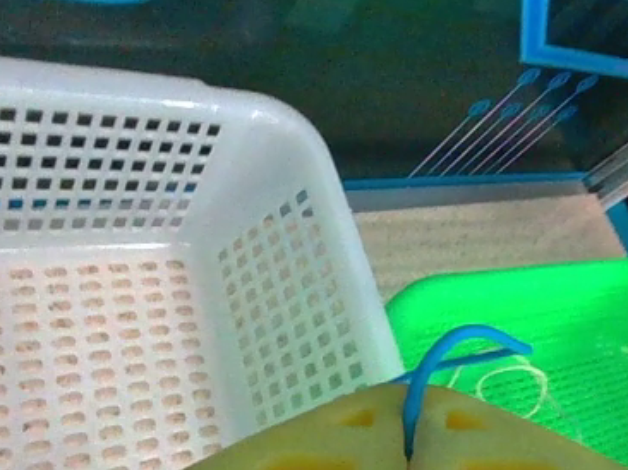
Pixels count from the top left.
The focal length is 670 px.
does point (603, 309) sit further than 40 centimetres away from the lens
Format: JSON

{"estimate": true}

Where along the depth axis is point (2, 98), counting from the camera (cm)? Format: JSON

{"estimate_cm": 29.0}

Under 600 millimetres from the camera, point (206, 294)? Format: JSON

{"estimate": true}

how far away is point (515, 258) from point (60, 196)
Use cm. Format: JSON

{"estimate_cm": 37.3}

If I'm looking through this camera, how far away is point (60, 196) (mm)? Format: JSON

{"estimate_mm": 346}

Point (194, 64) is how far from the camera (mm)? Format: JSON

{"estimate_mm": 340}

